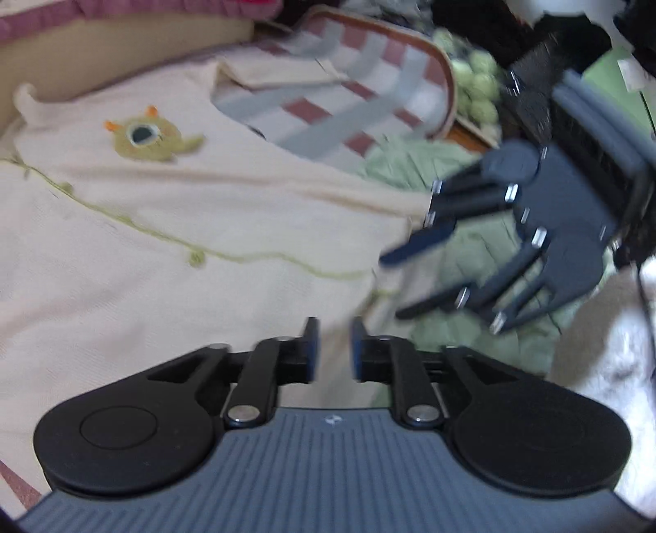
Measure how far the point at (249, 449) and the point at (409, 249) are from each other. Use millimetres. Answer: 170 mm
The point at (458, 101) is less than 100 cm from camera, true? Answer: Yes.
